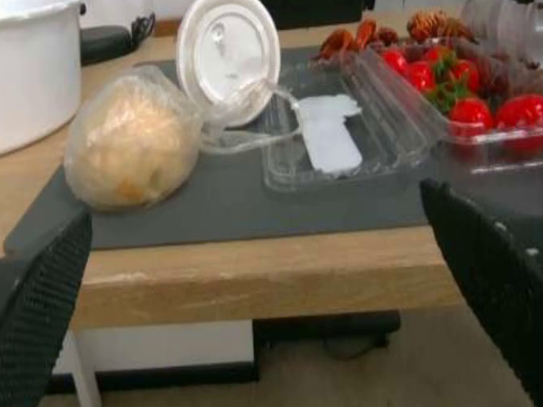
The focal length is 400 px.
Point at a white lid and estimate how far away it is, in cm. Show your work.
Pixel: (227, 37)
Edges: (176, 61), (273, 24)
Apparent span = √((273 − 176)² + (61 − 24)²) = 104 px
True span ≈ 8.6 cm
Depth = focal length × true span ÷ apparent span = 400 × 8.6 ÷ 104 = 33.1 cm
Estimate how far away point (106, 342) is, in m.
1.076
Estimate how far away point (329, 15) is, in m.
0.700
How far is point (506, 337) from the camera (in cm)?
8.5
